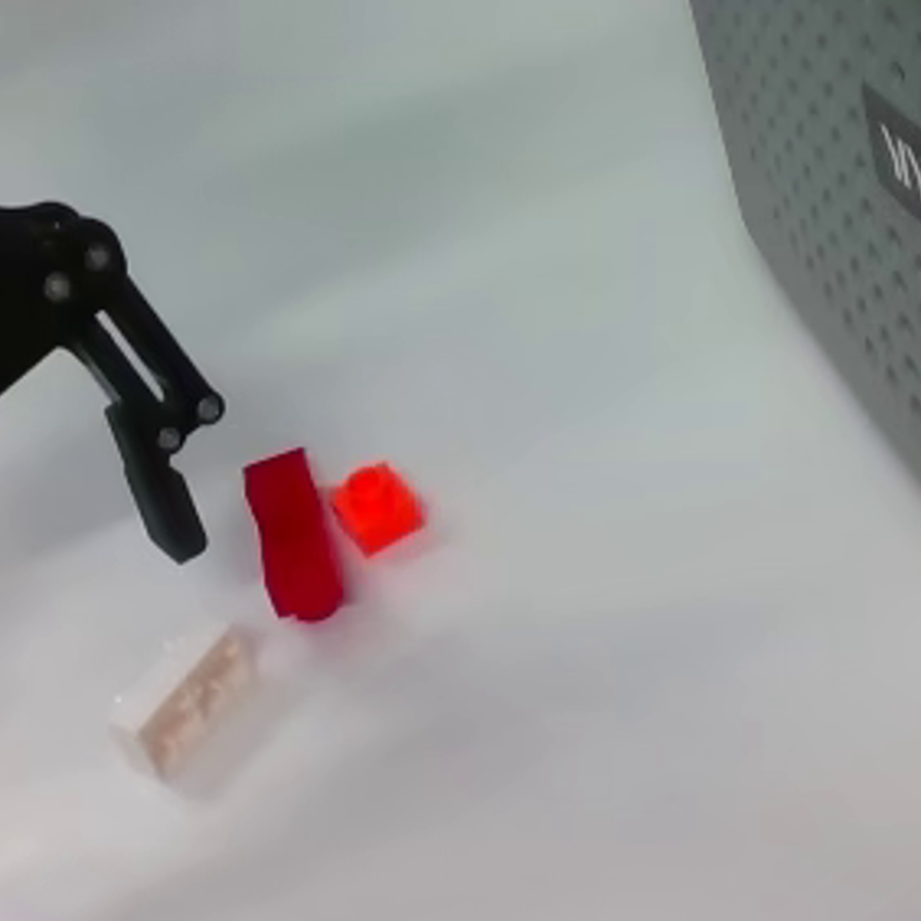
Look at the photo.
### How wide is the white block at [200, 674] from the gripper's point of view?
1.6 cm

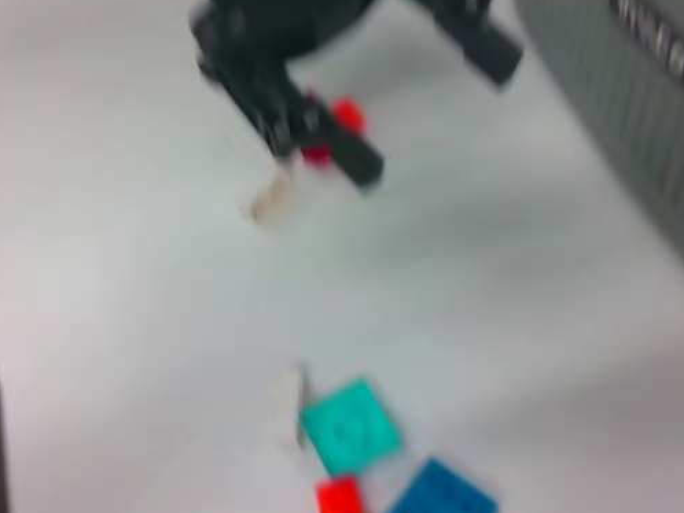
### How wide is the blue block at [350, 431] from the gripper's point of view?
3.1 cm

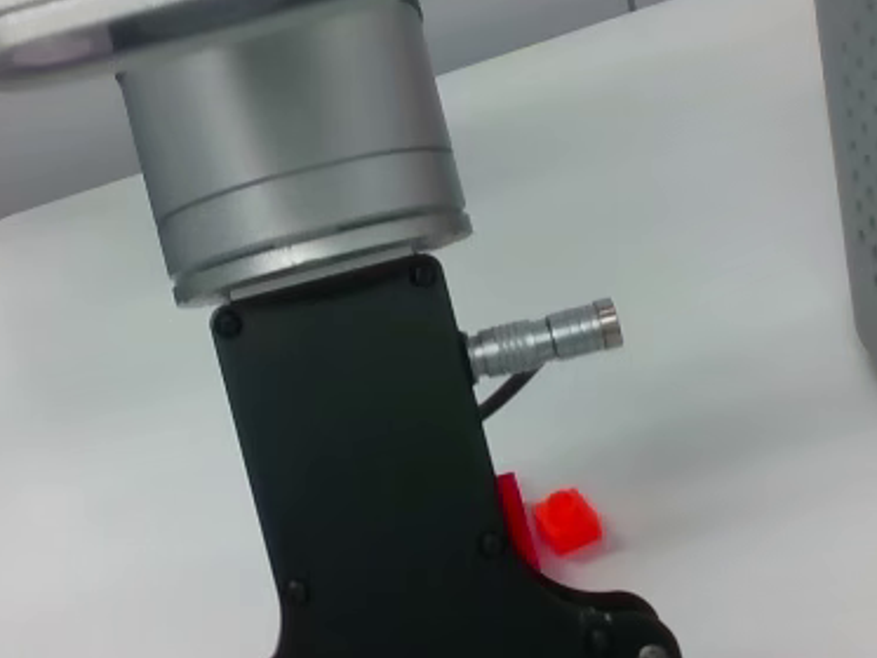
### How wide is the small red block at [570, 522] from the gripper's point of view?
1.8 cm

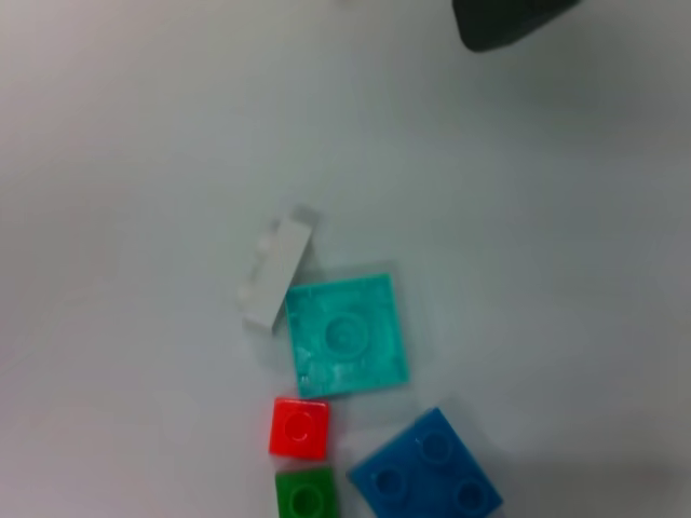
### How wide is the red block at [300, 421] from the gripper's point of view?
1.5 cm

